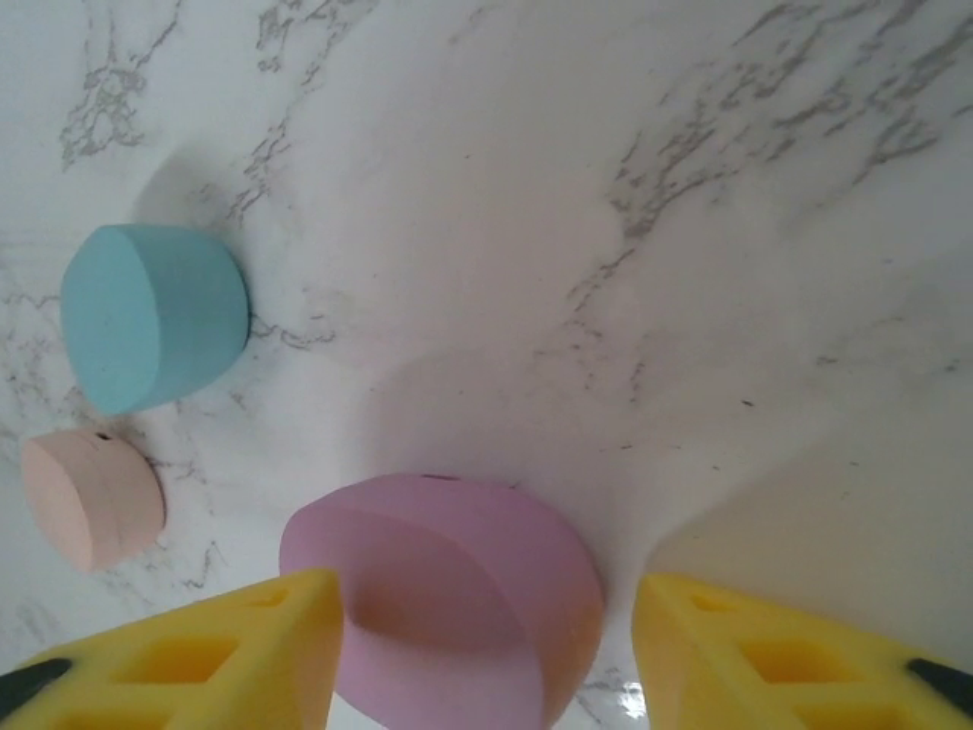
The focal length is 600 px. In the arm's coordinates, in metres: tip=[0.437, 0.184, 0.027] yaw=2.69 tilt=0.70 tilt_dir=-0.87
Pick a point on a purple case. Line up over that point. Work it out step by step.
Purple case: pixel (441, 564)
Spot straight below the gripper: (489, 597)
Offset right in the image ≈ -0.001 m
Offset up in the image ≈ 0.009 m
Image right, in the arm's axes = (cos(yaw), sin(yaw)) = (cos(2.69), sin(2.69)) = (-0.900, 0.436)
Image up, in the arm's axes = (-sin(yaw), cos(yaw)) = (-0.436, -0.900)
Move = offset right · image right + offset up · image up = -0.001 · (-0.900, 0.436) + 0.009 · (-0.436, -0.900) = (-0.003, -0.009) m
Goal = tip + move = (0.437, 0.184) + (-0.003, -0.009) = (0.434, 0.175) m
Length of the move = √((-0.003)² + (-0.009)²) = 0.009 m
Lined up before moving (within 0.02 m)? 0.009 < 0.02, so yes
